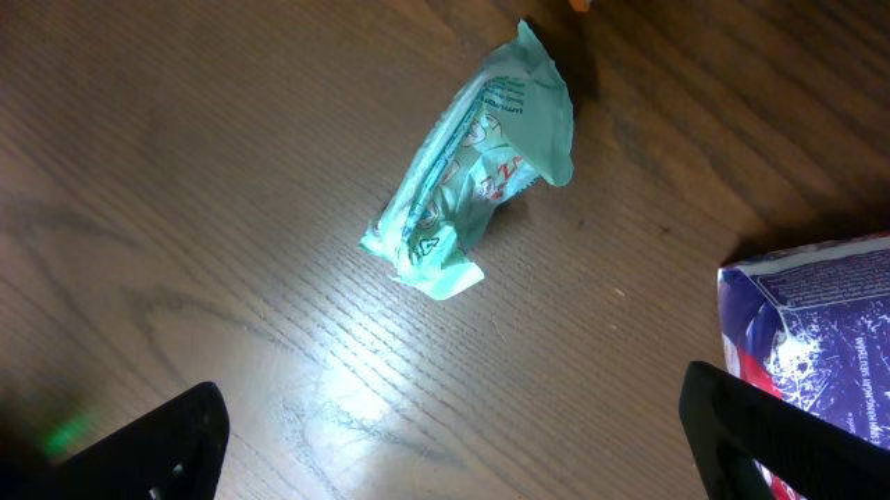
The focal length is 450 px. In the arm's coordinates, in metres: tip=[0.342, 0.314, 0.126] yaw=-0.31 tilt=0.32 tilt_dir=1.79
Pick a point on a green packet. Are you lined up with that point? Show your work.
Green packet: at (442, 202)
Where the gripper would land: (486, 278)
Gap right in the picture ≈ -0.016 m
Gap up in the picture ≈ 0.039 m
Picture right, in the arm's axes = (cos(yaw), sin(yaw)) = (cos(-0.31), sin(-0.31)) = (0.952, -0.305)
Picture up, in the arm's axes = (-sin(yaw), cos(yaw)) = (0.305, 0.952)
Move = gap right · picture right + gap up · picture up = -0.016 · (0.952, -0.305) + 0.039 · (0.305, 0.952) = (-0.003, 0.042) m
Goal = tip + move = (0.342, 0.314) + (-0.003, 0.042) = (0.339, 0.356) m
Distance to move = √((-0.003)² + 0.042²) = 0.042 m
Lined up (within 0.02 m)? 0.042 ≥ 0.02, so no
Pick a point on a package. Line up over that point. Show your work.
Package: at (804, 296)
Where the gripper would land: (486, 278)
Gap right in the picture ≈ 0.117 m
Gap up in the picture ≈ 0.008 m (measured in the arm's xy plane; from this camera angle, the point appears below the landing spot)
Picture right, in the arm's axes = (cos(yaw), sin(yaw)) = (cos(-0.31), sin(-0.31)) = (0.952, -0.305)
Picture up, in the arm's axes = (-sin(yaw), cos(yaw)) = (0.305, 0.952)
Move = gap right · picture right + gap up · picture up = 0.117 · (0.952, -0.305) + 0.008 · (0.305, 0.952) = (0.114, -0.028) m
Goal = tip + move = (0.342, 0.314) + (0.114, -0.028) = (0.456, 0.286) m
Distance to move = √(0.114² + (-0.028)²) = 0.117 m
Lined up to begin with (within 0.02 m)? 0.117 ≥ 0.02, so no
